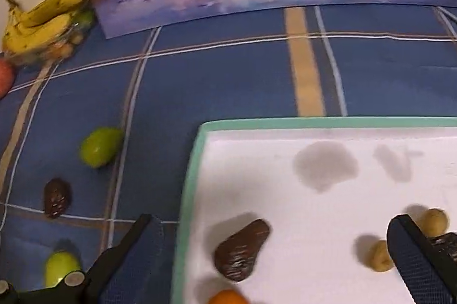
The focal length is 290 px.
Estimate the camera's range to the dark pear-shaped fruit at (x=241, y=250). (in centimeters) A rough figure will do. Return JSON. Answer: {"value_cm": 21}
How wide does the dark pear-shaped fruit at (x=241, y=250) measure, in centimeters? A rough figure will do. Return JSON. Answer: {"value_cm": 3}
